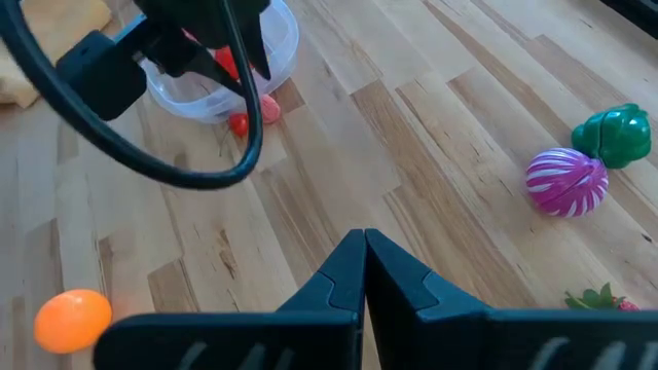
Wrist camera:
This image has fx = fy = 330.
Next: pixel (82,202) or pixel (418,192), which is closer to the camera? pixel (418,192)
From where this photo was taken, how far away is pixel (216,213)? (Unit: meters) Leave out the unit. 0.341
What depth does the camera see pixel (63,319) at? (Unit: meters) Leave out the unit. 0.278
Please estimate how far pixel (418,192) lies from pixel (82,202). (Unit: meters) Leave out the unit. 0.373
